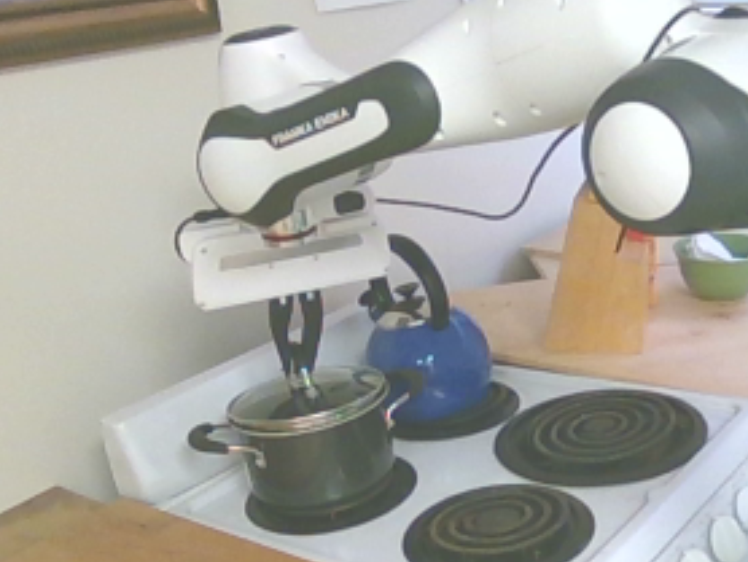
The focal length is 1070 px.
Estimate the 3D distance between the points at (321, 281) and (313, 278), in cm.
0.9
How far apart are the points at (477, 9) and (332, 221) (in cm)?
34.8
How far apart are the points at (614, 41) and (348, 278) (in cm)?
47.9
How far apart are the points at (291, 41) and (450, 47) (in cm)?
25.2
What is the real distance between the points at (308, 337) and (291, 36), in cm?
30.5
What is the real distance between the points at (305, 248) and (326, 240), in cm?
2.3
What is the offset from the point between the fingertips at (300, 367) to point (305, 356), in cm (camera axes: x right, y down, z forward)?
0.9, -1.1, -1.7
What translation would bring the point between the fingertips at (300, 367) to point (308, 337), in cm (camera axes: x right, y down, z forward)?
1.3, -3.0, -2.7
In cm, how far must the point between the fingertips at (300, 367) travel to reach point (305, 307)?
7.5
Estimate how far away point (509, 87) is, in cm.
72.7
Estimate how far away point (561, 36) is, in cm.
68.3
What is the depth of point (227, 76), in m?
0.933
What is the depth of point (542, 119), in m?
0.740
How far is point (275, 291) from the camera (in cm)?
105.9
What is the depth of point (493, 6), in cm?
72.1
